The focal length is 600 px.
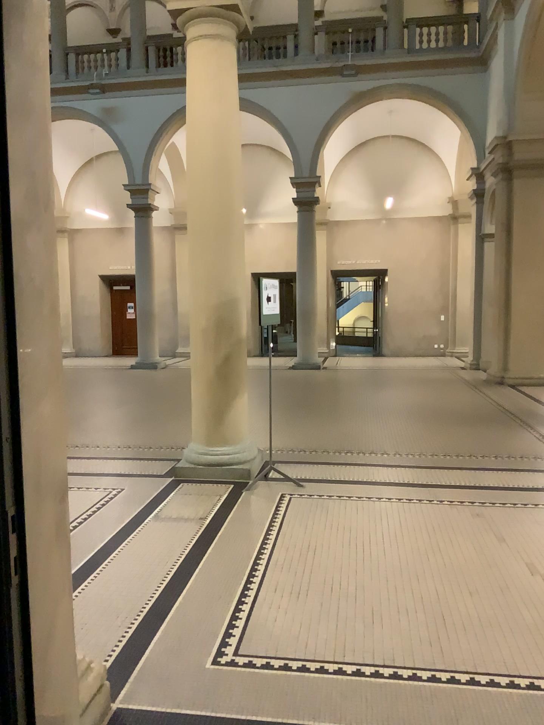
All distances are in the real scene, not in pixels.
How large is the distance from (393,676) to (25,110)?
2.49 meters

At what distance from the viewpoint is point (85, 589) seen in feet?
11.0

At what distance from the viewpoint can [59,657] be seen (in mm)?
1758

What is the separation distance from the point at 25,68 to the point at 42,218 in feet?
1.11

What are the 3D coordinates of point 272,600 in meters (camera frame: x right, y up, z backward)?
(0.01, -1.31, -3.19)

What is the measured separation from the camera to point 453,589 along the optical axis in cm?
331

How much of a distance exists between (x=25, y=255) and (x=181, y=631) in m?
2.13

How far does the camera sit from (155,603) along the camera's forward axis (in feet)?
10.4

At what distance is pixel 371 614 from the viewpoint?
3035 mm

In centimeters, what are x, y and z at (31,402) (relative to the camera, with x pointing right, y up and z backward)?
(-60, -12, -149)

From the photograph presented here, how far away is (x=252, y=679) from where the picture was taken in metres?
2.53

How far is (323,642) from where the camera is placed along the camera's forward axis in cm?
278

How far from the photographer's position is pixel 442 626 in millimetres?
2928

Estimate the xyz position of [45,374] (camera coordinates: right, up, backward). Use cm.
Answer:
(-60, -5, -161)

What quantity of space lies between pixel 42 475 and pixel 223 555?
90.3 inches

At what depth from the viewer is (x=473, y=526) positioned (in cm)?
420
